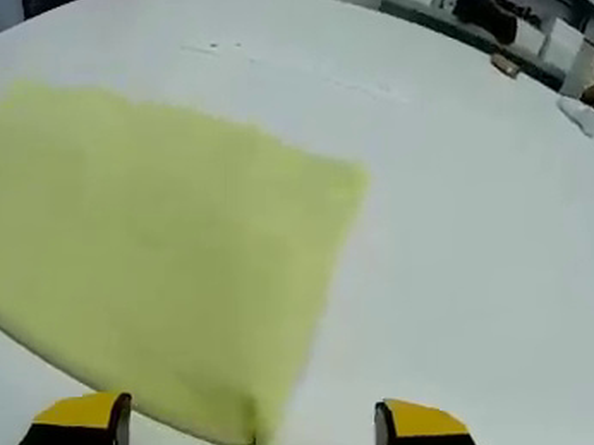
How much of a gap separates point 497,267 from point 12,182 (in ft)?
1.185

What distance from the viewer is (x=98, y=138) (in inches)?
9.80

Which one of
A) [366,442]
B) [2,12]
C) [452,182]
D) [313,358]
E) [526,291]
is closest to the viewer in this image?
[366,442]

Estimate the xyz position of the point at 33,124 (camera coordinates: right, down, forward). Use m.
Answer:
(-0.226, -0.090, 0.248)

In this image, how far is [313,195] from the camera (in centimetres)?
24.7

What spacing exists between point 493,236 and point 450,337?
0.116 metres

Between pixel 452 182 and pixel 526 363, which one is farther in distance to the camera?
pixel 452 182

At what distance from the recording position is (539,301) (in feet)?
0.749

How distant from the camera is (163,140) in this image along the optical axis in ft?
0.854

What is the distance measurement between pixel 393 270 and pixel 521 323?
10.4cm

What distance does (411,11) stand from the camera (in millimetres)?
1865

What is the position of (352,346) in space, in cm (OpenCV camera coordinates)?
(3.0, 6.3, 17.9)

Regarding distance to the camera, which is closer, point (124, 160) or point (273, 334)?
point (273, 334)

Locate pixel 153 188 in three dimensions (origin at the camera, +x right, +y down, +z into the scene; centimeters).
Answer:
(-9.2, -2.3, 22.1)

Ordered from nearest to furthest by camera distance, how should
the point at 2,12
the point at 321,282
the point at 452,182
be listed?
the point at 321,282 → the point at 452,182 → the point at 2,12

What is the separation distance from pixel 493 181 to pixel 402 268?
185 millimetres

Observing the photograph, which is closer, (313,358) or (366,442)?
(366,442)

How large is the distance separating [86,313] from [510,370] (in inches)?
9.74

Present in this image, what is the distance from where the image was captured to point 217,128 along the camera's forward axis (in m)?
0.283

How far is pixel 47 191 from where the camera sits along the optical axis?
0.663ft

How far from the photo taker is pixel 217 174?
0.242 metres

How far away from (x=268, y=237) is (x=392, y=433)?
145 mm

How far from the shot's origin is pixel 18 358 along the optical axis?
0.429ft
